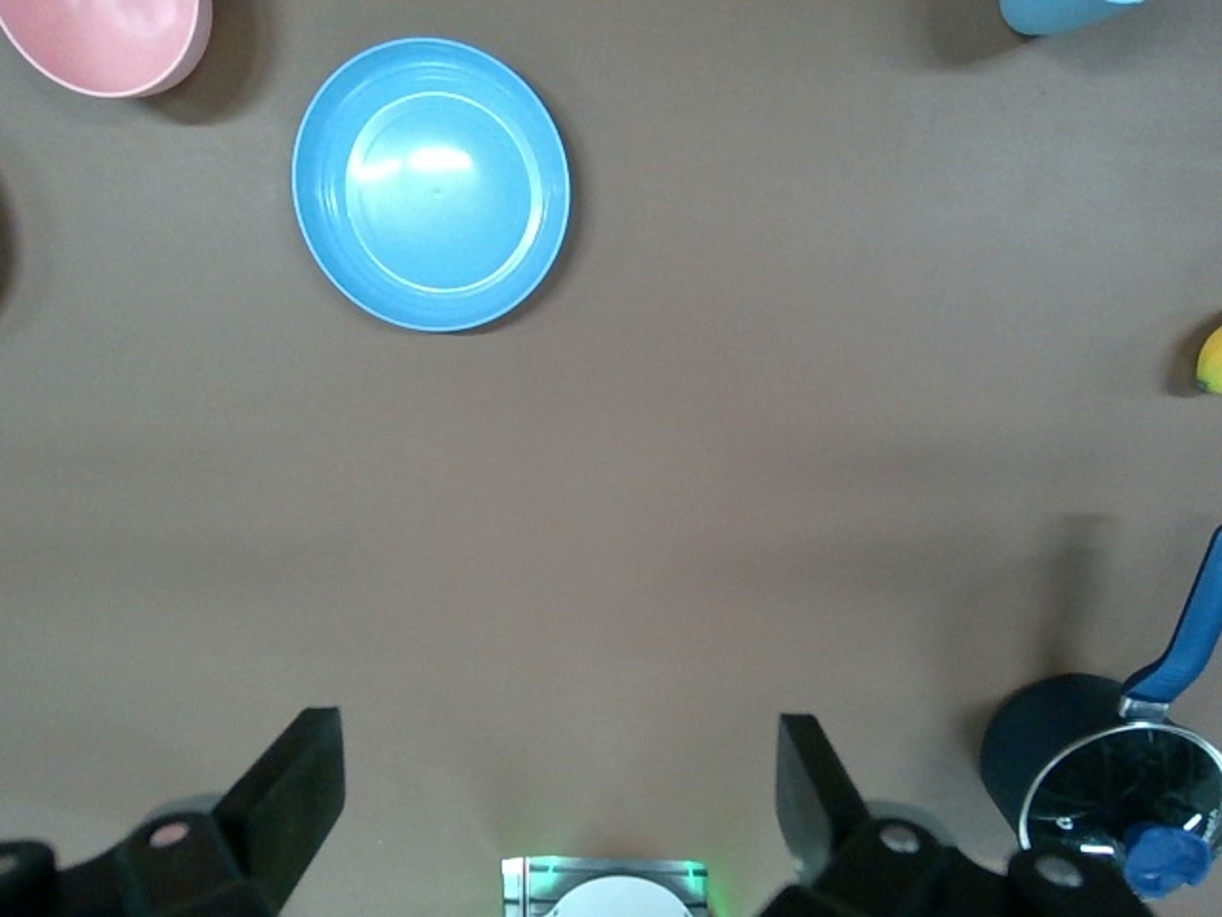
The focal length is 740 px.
Input: Estimate the distance from the camera to the blue plate.
Output: 54.0 centimeters
Input: how wide is the blue plate, more than 50 centimeters? (Y/N)
Output: N
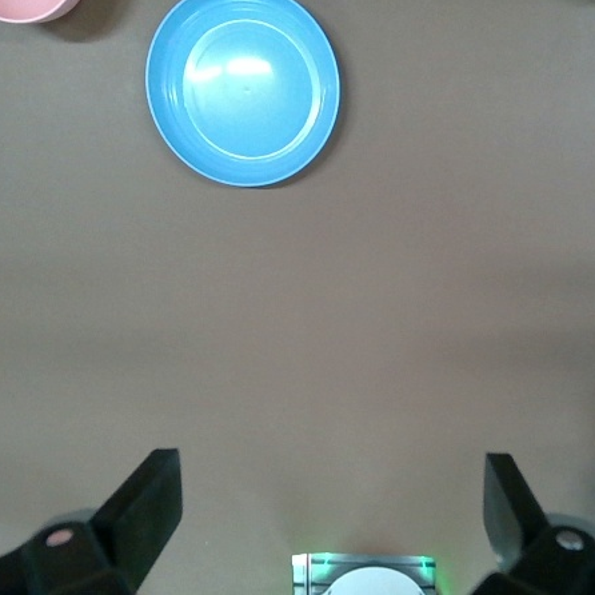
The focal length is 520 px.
Input: Estimate the distance from the camera to the blue plate near 242,71.
Output: 54.0 centimeters
